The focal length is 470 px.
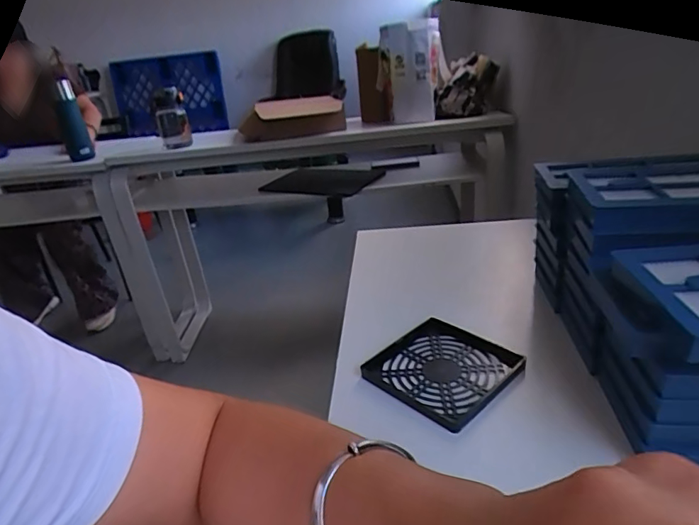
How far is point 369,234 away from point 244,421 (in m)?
0.408

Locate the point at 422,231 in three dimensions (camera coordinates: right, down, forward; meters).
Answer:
(0.100, -0.042, 0.645)

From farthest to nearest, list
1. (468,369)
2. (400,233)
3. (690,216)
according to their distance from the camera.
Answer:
(400,233) > (468,369) > (690,216)

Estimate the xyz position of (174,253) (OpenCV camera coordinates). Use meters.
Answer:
(-0.698, -0.035, 1.880)

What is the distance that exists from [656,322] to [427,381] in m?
0.173

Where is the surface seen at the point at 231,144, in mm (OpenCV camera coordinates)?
(-326, -326, 1301)

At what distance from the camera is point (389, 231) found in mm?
646

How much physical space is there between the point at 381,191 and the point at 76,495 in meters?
1.226

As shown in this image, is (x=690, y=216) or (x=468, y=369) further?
(x=468, y=369)

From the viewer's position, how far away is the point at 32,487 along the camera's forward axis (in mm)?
219

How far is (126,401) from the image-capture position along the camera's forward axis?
10.04 inches

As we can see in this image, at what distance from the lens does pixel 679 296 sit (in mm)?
259

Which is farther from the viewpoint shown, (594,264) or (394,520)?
(594,264)

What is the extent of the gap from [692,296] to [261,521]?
25.9 cm

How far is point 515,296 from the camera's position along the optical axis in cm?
57.5

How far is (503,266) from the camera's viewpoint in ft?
1.857

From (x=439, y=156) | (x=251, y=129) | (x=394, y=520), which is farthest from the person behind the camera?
(x=439, y=156)

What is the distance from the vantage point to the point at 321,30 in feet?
8.731

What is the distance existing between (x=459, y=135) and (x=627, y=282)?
40.87 inches

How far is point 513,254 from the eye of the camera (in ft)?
1.803

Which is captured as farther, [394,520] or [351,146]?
[351,146]

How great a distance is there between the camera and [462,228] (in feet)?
2.075

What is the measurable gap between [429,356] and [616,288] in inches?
6.23
